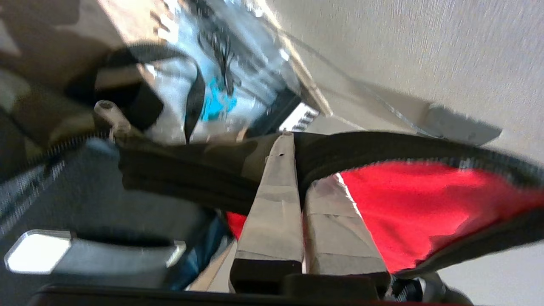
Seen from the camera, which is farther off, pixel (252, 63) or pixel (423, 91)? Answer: Pixel (252, 63).
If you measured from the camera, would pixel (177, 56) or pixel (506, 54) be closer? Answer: Pixel (506, 54).
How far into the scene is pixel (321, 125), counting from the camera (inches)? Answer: 31.3 in.
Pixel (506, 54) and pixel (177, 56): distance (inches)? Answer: 14.6 in.
